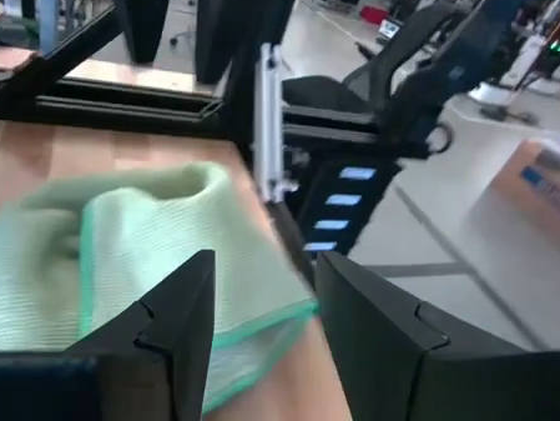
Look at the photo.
How far does the teal-stitched hem at (250, 379) lie from the point of view of this shot? Measure in inches.
Answer:
About 8.4 inches from the camera.
How far away is the green towel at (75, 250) from the hand's fingertips? Measure in inches.
Answer:
Looks like 5.3 inches.
In the wrist view, how should the gripper be shifted to sit in line with the teal-stitched hem at (250, 379)? Measure in inches.
Answer:
Jog 0.1 inches left and 4.2 inches down.
